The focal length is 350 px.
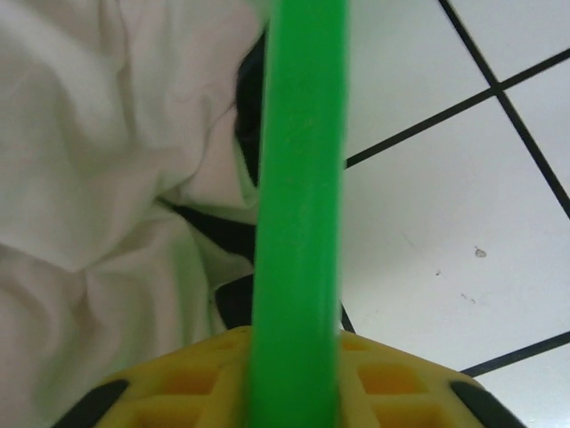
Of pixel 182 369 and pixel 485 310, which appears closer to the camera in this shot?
pixel 182 369

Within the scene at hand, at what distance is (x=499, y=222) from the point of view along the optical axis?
142 millimetres

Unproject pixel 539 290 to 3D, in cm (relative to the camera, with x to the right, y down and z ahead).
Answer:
(10.0, 2.9, 13.7)

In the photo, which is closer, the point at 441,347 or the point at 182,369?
the point at 182,369

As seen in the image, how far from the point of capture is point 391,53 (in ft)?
0.51

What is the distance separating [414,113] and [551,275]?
0.09 m

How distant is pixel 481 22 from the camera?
5.87 inches

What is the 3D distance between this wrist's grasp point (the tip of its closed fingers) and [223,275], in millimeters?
69

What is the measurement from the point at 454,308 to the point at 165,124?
0.482 feet

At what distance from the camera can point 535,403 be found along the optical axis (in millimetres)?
134

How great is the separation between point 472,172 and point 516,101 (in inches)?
1.34

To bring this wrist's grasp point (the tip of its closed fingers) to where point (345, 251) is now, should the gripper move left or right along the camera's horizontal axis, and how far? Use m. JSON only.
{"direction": "right", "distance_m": 0.026}

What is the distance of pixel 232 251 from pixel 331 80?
0.352ft

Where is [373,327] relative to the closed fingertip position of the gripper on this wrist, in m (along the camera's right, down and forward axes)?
(0.037, 0.013, 0.056)

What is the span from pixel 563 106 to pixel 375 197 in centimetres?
8.2

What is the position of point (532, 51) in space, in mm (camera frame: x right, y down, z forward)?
(103, -68, 144)

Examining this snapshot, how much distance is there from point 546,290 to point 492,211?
36 mm

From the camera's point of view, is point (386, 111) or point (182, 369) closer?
point (182, 369)

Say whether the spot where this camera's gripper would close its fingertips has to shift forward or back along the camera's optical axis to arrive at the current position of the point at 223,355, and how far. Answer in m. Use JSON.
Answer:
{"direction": "back", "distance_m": 0.021}

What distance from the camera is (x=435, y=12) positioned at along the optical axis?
0.15 m

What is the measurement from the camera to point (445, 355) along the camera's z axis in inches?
5.62

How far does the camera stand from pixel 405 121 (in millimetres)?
153

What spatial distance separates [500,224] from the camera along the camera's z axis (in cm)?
14.2

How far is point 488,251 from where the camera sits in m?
0.14

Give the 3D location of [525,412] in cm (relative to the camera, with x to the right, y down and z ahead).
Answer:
(9.3, 7.6, 13.5)
